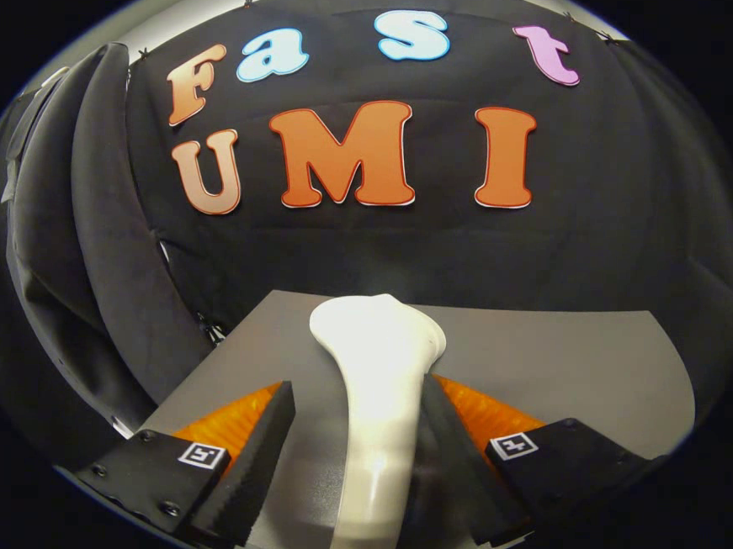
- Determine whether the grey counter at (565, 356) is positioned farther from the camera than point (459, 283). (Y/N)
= N.
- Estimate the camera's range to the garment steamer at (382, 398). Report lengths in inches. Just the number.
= 6.1
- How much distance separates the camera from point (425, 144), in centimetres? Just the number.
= 62.6
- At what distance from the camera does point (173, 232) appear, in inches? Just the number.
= 33.0
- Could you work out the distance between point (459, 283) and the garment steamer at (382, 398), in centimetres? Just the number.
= 72.9
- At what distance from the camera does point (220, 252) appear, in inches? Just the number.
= 33.8
